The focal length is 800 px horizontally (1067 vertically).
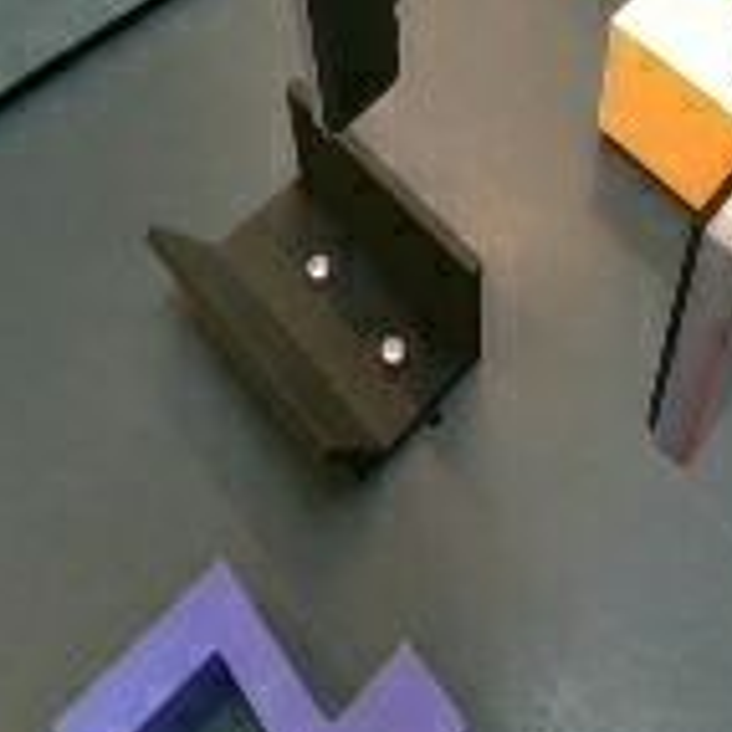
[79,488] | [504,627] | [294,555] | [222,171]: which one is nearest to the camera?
[504,627]

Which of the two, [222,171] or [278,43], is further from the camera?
[278,43]

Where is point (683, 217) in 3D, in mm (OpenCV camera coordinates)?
(158, -56, 383)

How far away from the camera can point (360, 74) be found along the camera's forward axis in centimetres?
19.0

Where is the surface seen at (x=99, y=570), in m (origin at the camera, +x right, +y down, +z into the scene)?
(-0.105, 0.061, 0.330)

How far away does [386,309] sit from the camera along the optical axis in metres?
0.366

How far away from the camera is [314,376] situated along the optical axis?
0.347 metres

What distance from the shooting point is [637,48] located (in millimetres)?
365

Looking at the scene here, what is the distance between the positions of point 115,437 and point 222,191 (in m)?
0.113

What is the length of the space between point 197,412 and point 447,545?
12.0cm

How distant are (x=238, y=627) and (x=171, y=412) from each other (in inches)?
4.09

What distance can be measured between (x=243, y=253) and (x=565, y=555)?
18.5cm

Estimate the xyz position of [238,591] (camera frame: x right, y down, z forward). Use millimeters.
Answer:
(-44, 60, 287)

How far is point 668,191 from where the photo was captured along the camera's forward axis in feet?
1.284

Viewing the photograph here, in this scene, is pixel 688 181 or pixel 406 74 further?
pixel 406 74

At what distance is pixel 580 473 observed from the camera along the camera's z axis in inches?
12.86

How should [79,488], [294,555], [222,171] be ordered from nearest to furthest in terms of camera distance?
[294,555]
[79,488]
[222,171]

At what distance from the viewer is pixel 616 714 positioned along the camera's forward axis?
0.924ft

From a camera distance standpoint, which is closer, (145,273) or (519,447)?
(519,447)

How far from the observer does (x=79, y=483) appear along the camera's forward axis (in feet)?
1.148

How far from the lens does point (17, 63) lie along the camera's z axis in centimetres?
45.3

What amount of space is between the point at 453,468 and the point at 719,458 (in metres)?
0.113

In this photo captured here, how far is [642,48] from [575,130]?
0.059 m
